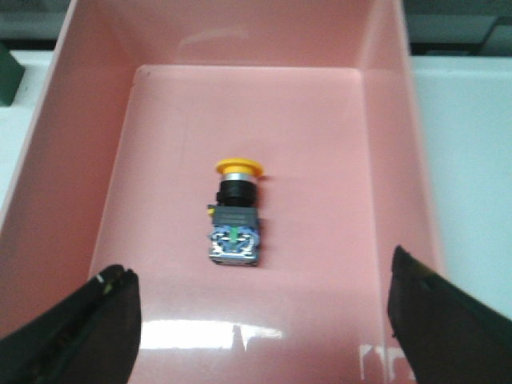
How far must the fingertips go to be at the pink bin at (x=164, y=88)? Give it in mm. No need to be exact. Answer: approx 299 mm
